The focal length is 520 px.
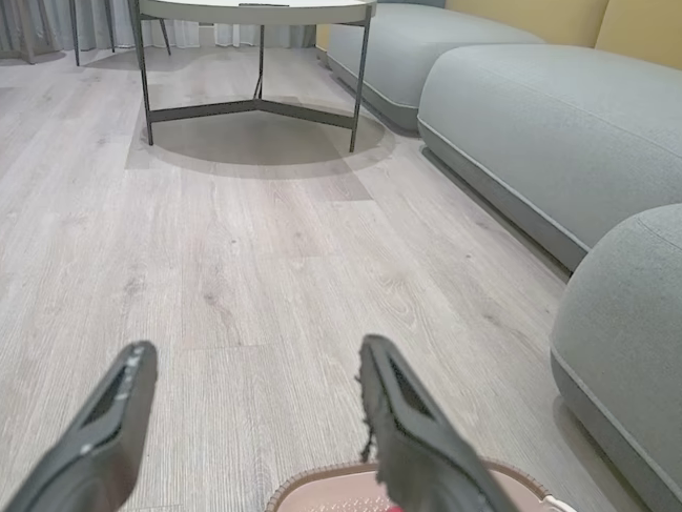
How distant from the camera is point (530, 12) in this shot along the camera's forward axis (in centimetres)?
220.2

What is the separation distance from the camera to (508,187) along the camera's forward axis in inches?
52.78

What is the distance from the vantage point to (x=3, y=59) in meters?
2.87

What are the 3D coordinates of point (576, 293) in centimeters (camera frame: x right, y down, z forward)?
(31.7, 5.3, 74.0)

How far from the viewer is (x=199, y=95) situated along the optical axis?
7.870 ft

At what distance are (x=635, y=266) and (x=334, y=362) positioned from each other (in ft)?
1.50

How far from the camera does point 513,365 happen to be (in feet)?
3.03

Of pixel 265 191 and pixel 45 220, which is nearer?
pixel 45 220

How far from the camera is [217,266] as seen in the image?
1114mm

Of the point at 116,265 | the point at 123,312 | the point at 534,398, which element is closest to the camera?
the point at 534,398

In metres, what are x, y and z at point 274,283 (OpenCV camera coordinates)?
(-0.144, 0.058, 1.083)

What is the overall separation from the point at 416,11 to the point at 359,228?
149.7 cm

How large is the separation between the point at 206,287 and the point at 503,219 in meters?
0.82

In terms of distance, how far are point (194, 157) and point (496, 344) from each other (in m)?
1.18

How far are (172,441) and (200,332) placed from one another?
250mm

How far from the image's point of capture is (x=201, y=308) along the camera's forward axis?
0.98 meters

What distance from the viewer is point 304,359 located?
88.4 cm

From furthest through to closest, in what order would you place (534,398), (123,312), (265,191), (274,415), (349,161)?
(349,161) → (265,191) → (123,312) → (534,398) → (274,415)

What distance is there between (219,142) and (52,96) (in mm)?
1028

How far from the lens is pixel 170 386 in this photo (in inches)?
31.12

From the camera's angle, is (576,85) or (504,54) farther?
(504,54)

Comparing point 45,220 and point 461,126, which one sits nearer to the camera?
point 45,220

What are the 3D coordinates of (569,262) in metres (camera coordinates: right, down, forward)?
(0.472, 0.015, 1.141)
